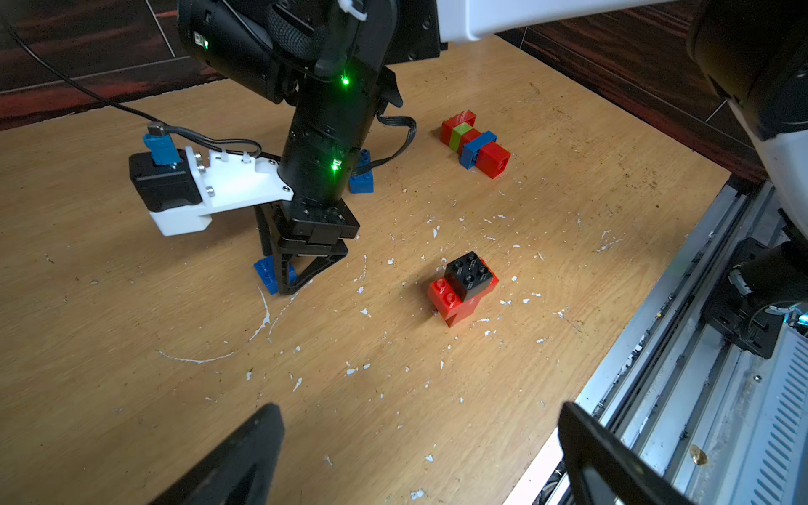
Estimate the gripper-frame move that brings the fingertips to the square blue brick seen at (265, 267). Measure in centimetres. The TCP reaches the square blue brick seen at (265, 267) after a tool-frame translation of 15.4 cm left, 5.7 cm down and 19.6 cm forward.
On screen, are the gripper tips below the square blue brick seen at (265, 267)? Yes.
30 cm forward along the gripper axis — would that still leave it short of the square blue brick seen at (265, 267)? No.
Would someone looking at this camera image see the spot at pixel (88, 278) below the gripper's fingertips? No.
